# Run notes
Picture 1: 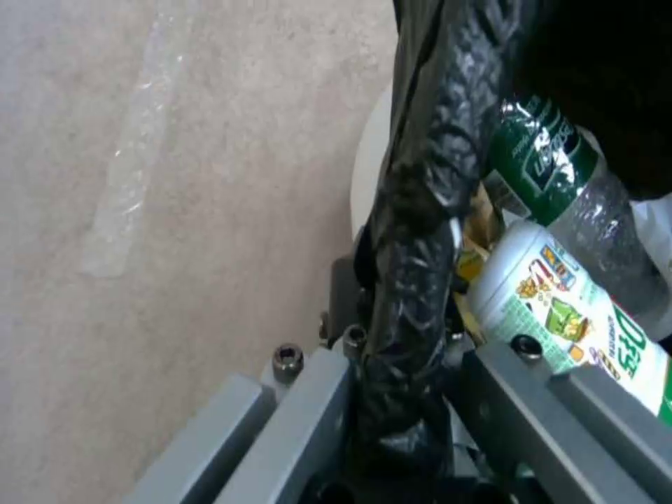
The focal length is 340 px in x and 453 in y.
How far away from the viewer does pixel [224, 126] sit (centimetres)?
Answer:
40 cm.
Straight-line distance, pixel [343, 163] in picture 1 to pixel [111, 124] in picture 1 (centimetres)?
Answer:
27 cm.
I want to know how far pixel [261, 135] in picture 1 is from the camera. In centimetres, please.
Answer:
39 cm.
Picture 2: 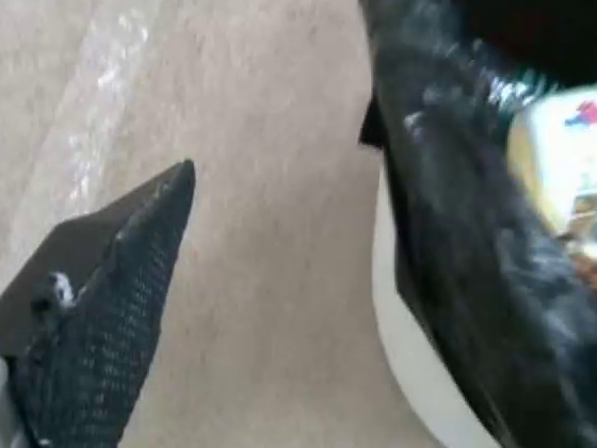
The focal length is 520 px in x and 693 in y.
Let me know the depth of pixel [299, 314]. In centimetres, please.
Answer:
36 cm.
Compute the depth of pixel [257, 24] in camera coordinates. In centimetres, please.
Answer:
41 cm.
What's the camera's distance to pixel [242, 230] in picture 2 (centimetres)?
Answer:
38 cm.
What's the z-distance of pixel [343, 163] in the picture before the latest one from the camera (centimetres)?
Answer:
39 cm.
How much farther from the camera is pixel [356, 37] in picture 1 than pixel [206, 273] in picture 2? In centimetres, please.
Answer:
6 cm.
